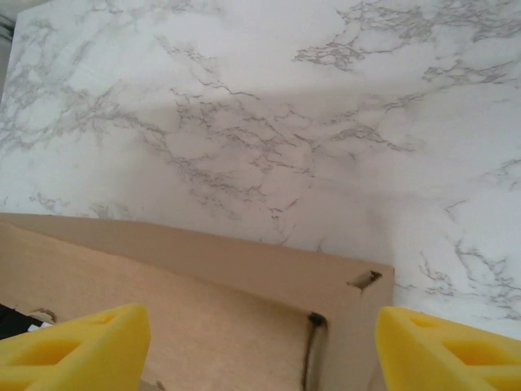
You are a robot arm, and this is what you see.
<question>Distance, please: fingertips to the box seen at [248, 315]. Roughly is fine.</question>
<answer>2 cm, roughly.</answer>
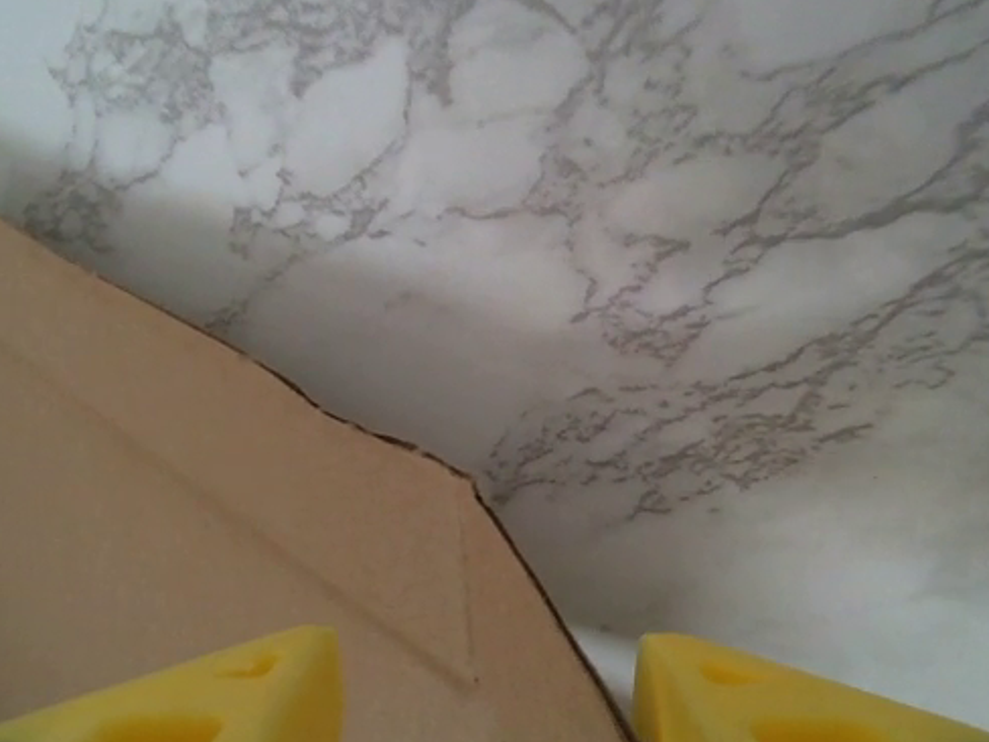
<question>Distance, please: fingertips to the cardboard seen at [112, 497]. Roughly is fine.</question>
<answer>19 cm, roughly.</answer>
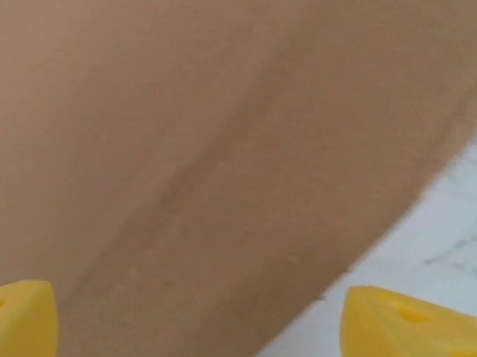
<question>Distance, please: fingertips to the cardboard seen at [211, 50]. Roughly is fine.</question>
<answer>7 cm, roughly.</answer>
